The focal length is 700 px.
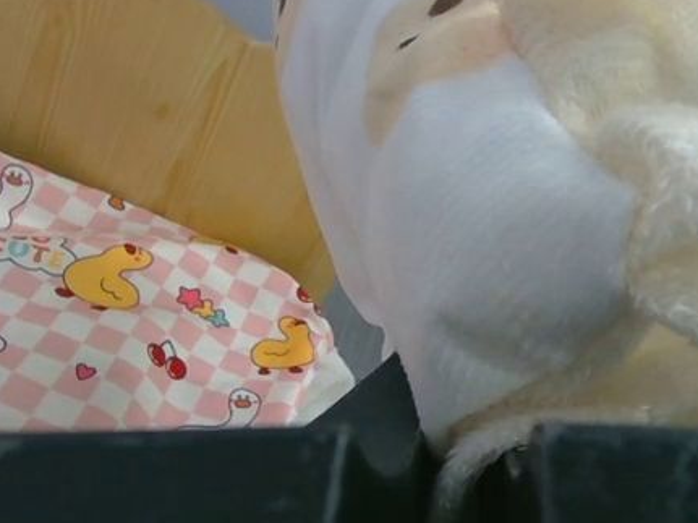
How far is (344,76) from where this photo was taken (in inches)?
4.11

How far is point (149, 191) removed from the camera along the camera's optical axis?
47.0 centimetres

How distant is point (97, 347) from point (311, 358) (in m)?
0.109

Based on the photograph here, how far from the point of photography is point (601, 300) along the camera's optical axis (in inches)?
2.69

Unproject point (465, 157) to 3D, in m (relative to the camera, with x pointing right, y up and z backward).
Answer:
(0.013, 0.012, -0.078)

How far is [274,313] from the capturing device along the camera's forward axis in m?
0.433

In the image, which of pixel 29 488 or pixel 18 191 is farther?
pixel 18 191

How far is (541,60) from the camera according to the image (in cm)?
8.0

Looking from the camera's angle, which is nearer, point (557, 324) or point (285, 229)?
point (557, 324)

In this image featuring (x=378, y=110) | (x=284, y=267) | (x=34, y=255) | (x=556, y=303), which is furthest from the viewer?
(x=284, y=267)

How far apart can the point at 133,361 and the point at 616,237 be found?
0.337m

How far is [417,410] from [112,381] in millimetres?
301

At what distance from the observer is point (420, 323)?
0.079 metres

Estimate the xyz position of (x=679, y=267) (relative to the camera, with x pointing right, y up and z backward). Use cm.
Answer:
(3.3, -0.1, -6.6)

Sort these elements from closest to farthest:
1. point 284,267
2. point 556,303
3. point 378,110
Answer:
point 556,303 < point 378,110 < point 284,267

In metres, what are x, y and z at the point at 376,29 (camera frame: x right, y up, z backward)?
(0.004, 0.033, -0.099)

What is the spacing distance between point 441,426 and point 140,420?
0.301m

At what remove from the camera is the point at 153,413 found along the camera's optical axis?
1.195 ft

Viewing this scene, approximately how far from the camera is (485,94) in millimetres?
81

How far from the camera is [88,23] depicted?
40.9 centimetres

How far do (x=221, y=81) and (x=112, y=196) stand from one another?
0.115m

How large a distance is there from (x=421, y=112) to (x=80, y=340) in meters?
0.317

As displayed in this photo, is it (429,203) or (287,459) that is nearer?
(287,459)
